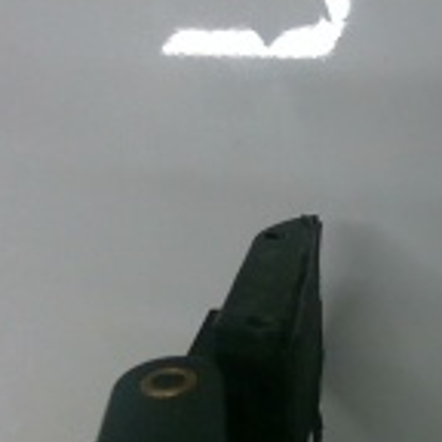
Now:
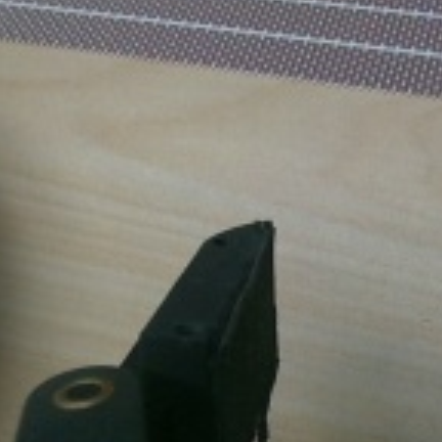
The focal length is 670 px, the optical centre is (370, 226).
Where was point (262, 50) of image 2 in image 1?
out of view
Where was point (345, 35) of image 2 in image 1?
out of view
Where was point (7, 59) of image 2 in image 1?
out of view
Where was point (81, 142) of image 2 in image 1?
out of view
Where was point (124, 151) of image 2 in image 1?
out of view
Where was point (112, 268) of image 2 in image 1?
out of view
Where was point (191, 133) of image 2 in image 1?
out of view
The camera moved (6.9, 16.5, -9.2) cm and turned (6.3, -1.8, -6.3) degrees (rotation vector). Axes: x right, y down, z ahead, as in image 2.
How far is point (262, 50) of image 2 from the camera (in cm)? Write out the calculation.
In image 1: out of view, so can't triangulate
Depth ≈ 16.6 cm
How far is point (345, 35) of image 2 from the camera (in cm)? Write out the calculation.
In image 1: out of view, so can't triangulate
Depth ≈ 16.6 cm
